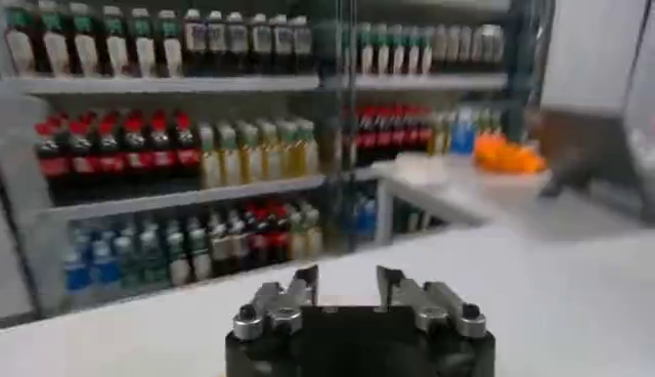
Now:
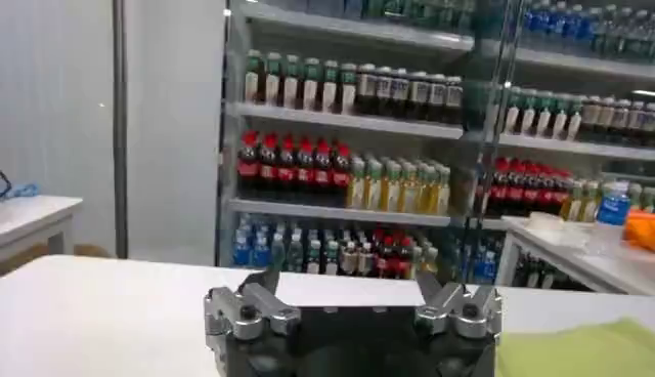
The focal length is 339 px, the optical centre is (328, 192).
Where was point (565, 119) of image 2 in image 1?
[418, 54]
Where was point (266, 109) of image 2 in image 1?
[61, 82]
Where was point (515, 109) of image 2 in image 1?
[369, 49]
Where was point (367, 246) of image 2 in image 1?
[239, 226]
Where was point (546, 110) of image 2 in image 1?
[399, 46]
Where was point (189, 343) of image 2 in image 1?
out of view
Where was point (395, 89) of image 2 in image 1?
[231, 39]
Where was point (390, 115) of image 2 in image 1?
[232, 71]
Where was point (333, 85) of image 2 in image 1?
[148, 41]
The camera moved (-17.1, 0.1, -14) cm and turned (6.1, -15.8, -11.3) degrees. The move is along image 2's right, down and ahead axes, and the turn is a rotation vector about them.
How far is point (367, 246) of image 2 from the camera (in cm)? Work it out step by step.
In image 1: (239, 226)
Lens distortion: small
Without the rotation = (239, 226) rotated by (-6.1, 15.8, 11.3) degrees = (325, 252)
Parallax in x = 325 - 367 = -42 px
Pixels from centre = 325 - 328 = -3 px
Depth = (focal length · move right - pixels from centre · move ahead) / parallax = (339 · (-17.1) - (-3) · (-14)) / (-42) = (-5796.9 - 42) / (-42) = -5838.9 / (-42) = 139.0 cm
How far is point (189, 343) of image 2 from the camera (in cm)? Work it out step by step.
In image 1: out of view, so can't triangulate
Depth ≈ 41.0 cm
